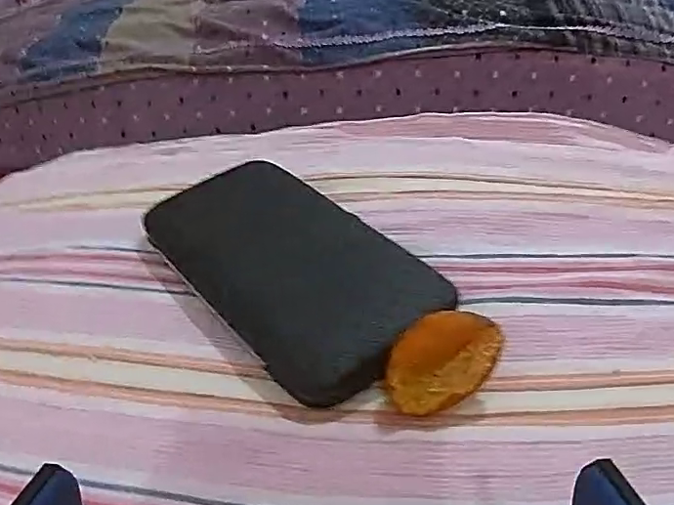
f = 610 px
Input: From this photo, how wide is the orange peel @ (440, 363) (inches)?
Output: ~1.8 inches
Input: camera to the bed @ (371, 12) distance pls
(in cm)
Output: ~75.6 centimeters
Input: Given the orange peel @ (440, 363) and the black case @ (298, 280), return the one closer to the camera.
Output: the orange peel
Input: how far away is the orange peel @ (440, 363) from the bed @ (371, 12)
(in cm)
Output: ~69.0 centimeters
